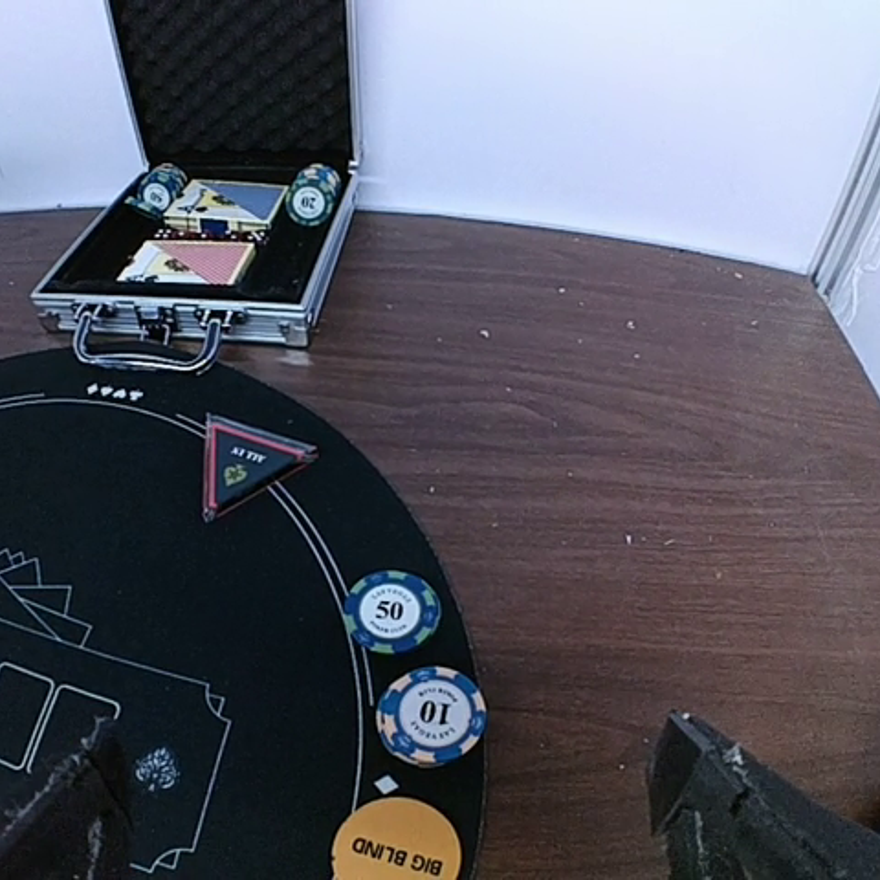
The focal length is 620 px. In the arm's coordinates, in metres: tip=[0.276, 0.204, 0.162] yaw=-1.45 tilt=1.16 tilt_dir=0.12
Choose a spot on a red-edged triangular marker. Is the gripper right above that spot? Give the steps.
Red-edged triangular marker: at (250, 459)
Going straight down, the gripper lands at: (393, 844)
Gap right in the image ≈ -0.074 m
Gap up in the image ≈ 0.189 m
Image right, in the arm's axes = (cos(yaw), sin(yaw)) = (cos(-1.45), sin(-1.45)) = (0.121, -0.993)
Image up, in the arm's axes = (-sin(yaw), cos(yaw)) = (0.993, 0.121)
Move = gap right · image right + gap up · image up = -0.074 · (0.121, -0.993) + 0.189 · (0.993, 0.121) = (0.179, 0.096) m
New position = tip + move = (0.276, 0.204) + (0.179, 0.096) = (0.455, 0.300) m
Distance to move = √(0.179² + 0.096²) = 0.203 m
Lined up (within 0.02 m)? 0.203 ≥ 0.02, so no
